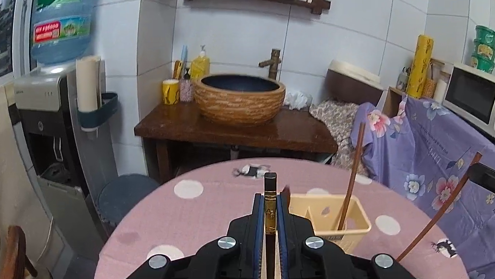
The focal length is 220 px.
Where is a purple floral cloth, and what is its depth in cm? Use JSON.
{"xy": [434, 153], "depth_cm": 80.9}
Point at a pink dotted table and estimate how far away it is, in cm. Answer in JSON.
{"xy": [183, 219], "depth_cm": 41.6}
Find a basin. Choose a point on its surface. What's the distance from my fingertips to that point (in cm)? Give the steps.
Where the fingertips would meet: pixel (269, 200), depth ≈ 13.1 cm
Basin: pixel (239, 96), depth ≈ 75.5 cm
Ahead = object depth − fingertip depth = 75.5 − 13.1 = 62.4 cm
Right of the fingertips ≈ -10.5 cm
Down from the fingertips ≈ -19.1 cm
Straight-line distance = √(ahead² + right² + down²) = √(62.4² + (-10.5)² + (-19.1)²) = 66.1 cm
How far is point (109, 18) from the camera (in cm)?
58.5
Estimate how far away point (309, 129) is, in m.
0.927
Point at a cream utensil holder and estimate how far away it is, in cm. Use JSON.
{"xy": [350, 219], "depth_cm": 30.4}
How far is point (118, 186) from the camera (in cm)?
78.1
